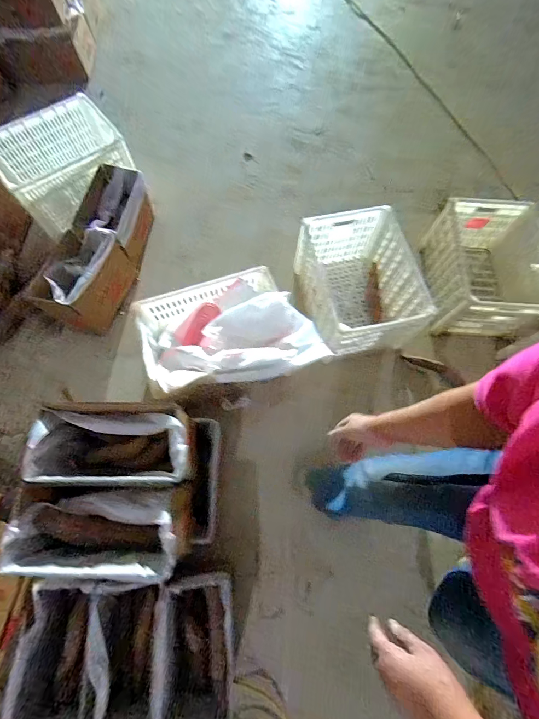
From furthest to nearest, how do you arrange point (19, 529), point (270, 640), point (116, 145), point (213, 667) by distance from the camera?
point (116, 145)
point (270, 640)
point (213, 667)
point (19, 529)

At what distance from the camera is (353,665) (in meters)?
0.984

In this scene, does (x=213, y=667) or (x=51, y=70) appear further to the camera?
(x=51, y=70)

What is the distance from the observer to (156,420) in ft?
2.468

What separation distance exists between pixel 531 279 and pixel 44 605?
1986 millimetres

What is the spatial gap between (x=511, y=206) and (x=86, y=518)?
1806mm

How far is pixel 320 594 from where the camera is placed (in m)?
1.039

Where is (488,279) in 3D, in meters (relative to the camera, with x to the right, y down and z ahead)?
(0.986, -0.358, 1.406)

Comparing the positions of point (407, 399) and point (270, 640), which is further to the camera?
point (407, 399)

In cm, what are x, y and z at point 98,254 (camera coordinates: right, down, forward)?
(-61.3, -37.1, 112.0)

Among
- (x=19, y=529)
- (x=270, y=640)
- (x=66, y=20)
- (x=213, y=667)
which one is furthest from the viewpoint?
(x=66, y=20)

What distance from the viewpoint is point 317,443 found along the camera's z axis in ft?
4.186

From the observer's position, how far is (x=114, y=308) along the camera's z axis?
130.4cm

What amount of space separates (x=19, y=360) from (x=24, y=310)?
0.206 m

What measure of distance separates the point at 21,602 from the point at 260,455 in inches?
30.66

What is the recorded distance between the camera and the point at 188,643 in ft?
2.791

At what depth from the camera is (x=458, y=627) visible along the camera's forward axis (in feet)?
1.911

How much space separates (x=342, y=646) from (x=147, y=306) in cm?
131.3

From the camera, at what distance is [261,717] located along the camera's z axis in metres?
0.889

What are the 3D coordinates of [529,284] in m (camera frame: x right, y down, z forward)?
(1.081, -0.308, 1.298)

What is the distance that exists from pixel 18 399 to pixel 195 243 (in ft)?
3.252

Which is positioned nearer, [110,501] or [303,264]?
[110,501]

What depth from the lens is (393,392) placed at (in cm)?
130.7
